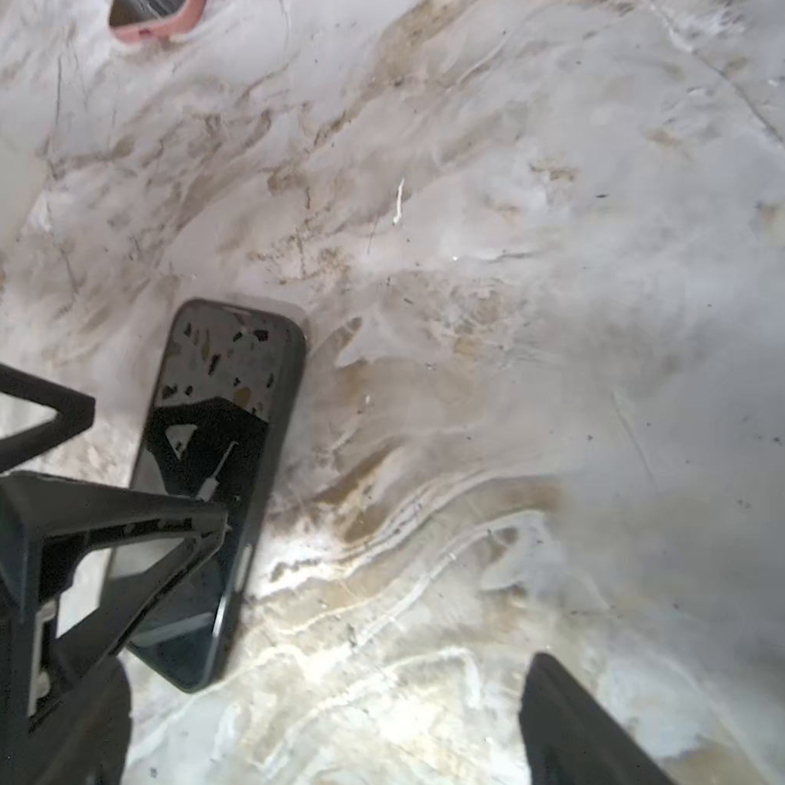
vertical offset, wrist-cam image, gripper line to the phone case near (175, 25)
Answer in centimetres.
12.6 cm up.
The phone case near (175, 25): still ahead of the fingertips after they advance 20 cm in the direction they face? Write 1 for yes and 0 for no.
1
Which way must you shift to be aligned with the phone case near (175, 25): left or right?
Left.
